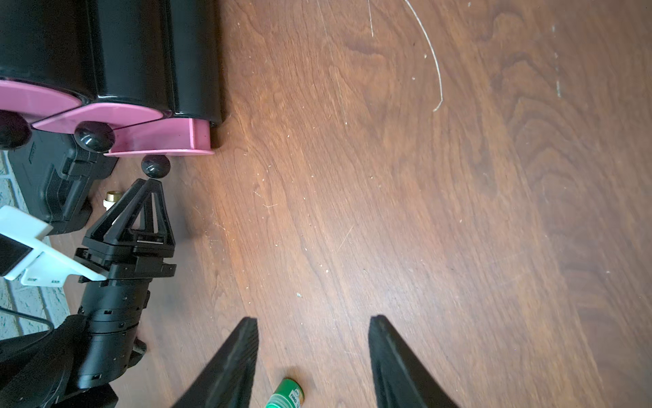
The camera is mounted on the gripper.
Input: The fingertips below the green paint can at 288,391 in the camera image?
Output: No.
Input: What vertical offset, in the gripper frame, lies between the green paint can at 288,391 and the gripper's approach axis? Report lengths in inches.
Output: Jog 8.0 inches down.
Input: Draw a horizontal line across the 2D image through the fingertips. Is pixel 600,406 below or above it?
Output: In the 2D image, pixel 600,406 is below the fingertips.
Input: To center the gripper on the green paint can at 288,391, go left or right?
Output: Going by the photo, left.
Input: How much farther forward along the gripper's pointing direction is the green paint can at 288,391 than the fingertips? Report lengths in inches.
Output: 3.0 inches or so.
